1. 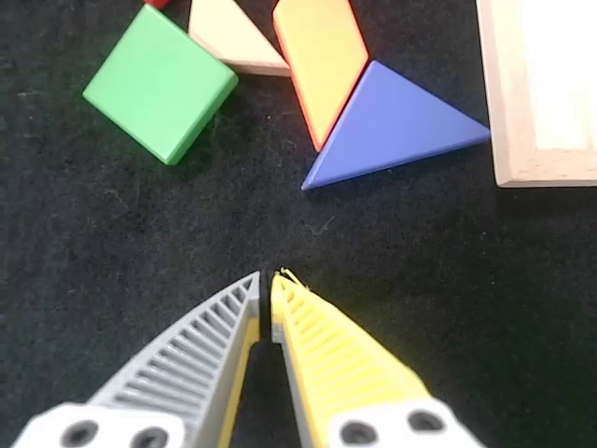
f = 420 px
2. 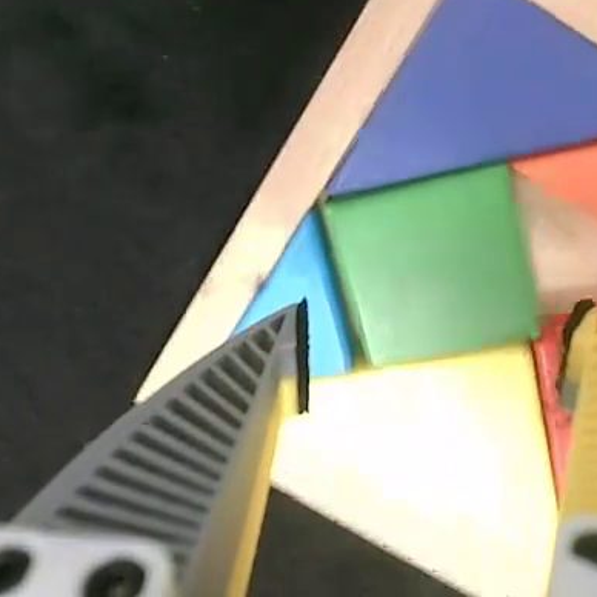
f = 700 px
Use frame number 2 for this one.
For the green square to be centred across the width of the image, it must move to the left.
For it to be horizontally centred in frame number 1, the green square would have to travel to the right.
